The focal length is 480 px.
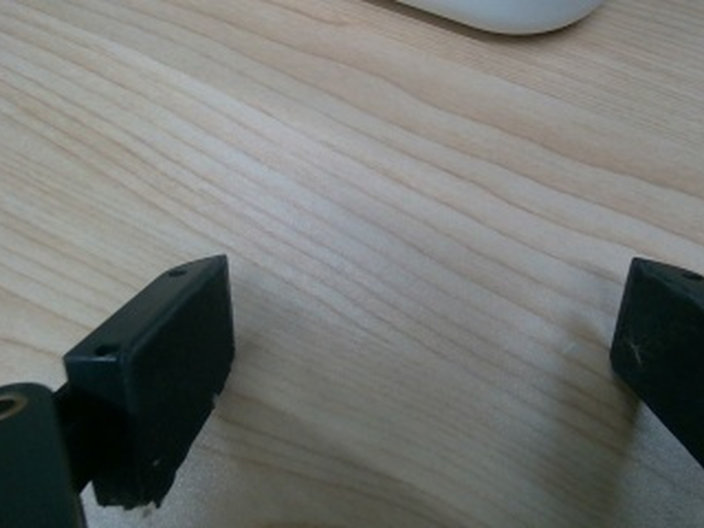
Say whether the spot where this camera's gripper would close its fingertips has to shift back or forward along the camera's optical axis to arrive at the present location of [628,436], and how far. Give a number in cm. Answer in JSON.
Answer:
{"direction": "back", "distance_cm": 1.9}

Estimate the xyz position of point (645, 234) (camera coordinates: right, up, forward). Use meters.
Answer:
(0.071, 0.007, 0.111)

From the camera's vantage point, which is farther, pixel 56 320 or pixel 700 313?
pixel 56 320

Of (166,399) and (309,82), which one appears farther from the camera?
(309,82)

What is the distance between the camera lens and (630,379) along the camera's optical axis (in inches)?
3.57

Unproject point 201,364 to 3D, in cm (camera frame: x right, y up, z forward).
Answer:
(-2.5, -1.7, 8.0)

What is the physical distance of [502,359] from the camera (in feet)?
0.33

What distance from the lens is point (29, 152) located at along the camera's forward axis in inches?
5.22

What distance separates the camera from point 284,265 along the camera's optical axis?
113 mm

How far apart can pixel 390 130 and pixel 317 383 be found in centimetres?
7.0

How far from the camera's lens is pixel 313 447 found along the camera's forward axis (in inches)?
3.79

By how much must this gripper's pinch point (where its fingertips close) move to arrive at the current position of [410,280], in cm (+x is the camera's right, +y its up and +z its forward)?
(-0.1, 0.3, -0.3)

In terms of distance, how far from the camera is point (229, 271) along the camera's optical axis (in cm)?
11.4

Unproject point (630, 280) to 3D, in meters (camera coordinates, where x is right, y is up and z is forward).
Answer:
(0.050, -0.003, 0.083)

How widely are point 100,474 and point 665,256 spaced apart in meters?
0.12

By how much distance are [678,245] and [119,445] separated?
121mm

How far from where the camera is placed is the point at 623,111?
12.9 cm

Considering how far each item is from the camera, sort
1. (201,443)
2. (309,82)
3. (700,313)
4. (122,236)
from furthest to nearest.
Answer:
(309,82)
(122,236)
(201,443)
(700,313)

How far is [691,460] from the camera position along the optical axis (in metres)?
0.09

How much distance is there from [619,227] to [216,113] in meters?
0.11

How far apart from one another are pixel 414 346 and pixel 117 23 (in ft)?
0.46

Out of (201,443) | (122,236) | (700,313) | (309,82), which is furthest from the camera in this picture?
(309,82)

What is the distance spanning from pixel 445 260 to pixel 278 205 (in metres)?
0.04

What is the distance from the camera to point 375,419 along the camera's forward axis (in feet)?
0.32

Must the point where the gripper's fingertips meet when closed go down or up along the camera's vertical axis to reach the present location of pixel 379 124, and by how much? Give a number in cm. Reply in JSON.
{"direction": "up", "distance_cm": 4.5}

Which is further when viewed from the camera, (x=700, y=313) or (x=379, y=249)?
(x=379, y=249)

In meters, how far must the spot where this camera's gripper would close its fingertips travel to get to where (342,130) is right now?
0.05
